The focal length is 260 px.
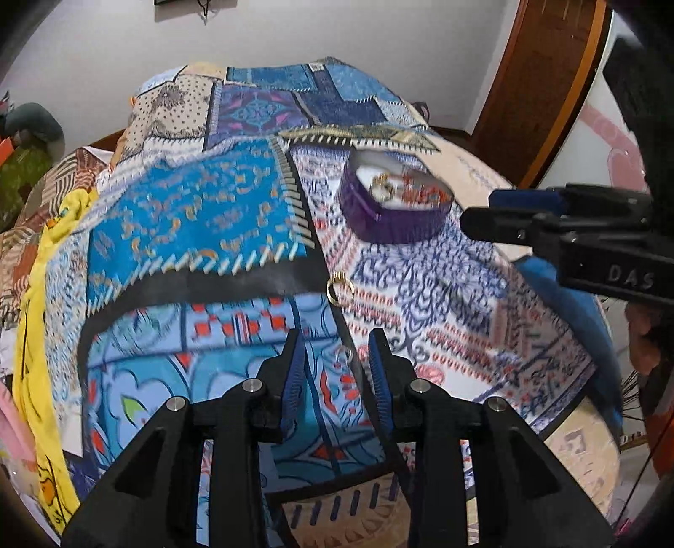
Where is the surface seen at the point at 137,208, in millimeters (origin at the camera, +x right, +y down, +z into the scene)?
(-186, -59, 181)

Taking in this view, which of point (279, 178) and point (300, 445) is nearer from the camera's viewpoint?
point (300, 445)

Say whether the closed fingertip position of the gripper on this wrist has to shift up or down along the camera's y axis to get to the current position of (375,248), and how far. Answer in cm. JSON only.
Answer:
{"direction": "up", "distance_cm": 5.2}

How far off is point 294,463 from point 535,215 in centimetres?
16.2

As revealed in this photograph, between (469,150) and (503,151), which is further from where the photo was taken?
(469,150)

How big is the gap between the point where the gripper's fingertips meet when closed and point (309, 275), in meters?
0.056

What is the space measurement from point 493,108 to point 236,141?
2114mm

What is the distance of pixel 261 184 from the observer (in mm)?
233

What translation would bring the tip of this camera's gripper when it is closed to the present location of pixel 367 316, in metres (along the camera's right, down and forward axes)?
(0.019, -0.006, 0.035)

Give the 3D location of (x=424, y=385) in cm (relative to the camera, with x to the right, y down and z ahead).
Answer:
(2.9, 3.8, 7.7)

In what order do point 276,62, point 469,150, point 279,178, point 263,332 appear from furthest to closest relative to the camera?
point 469,150
point 276,62
point 279,178
point 263,332

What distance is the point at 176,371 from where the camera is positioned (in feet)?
0.355

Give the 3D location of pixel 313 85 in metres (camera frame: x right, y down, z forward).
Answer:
(-0.069, -0.519, 0.586)

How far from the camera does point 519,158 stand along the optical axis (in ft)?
4.625

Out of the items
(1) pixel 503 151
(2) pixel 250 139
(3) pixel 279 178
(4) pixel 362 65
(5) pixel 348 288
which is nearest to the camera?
(5) pixel 348 288

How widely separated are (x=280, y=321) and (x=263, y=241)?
0.064m

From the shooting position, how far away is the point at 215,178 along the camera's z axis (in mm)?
234

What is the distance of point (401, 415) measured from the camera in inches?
2.74

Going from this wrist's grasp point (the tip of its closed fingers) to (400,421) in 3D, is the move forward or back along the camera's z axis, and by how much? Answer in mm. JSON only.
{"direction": "back", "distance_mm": 63}

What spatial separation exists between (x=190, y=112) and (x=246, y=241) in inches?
17.03

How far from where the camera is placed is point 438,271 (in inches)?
7.22

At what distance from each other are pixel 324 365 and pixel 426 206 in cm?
13.6

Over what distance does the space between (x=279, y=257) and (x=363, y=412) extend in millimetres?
112

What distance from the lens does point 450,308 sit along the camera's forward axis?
163 mm

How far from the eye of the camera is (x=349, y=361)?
0.487 feet

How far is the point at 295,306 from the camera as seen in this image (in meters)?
0.156

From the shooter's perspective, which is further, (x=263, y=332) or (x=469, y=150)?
(x=469, y=150)
